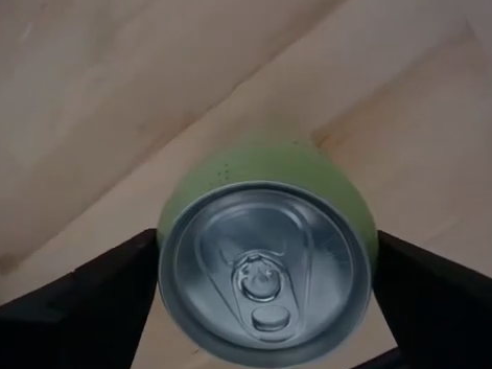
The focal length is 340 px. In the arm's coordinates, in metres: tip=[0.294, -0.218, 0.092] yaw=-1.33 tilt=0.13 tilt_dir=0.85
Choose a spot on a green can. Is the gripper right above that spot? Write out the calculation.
Green can: at (265, 258)
Spot straight below the gripper: (265, 247)
Error right in the image ≈ 0.000 m
Error up in the image ≈ 0.004 m
Image right, in the arm's axes = (cos(yaw), sin(yaw)) = (cos(-1.33), sin(-1.33)) = (0.238, -0.971)
Image up, in the arm's axes = (-sin(yaw), cos(yaw)) = (0.971, 0.238)
Move = error right · image right + error up · image up = 0.000 · (0.238, -0.971) + 0.004 · (0.971, 0.238) = (0.004, 0.001) m
New position = tip + move = (0.294, -0.218) + (0.004, 0.001) = (0.298, -0.217) m
Distance to move = √(0.004² + 0.001²) = 0.004 m
Lined up (within 0.02 m)? 0.004 < 0.02, so yes
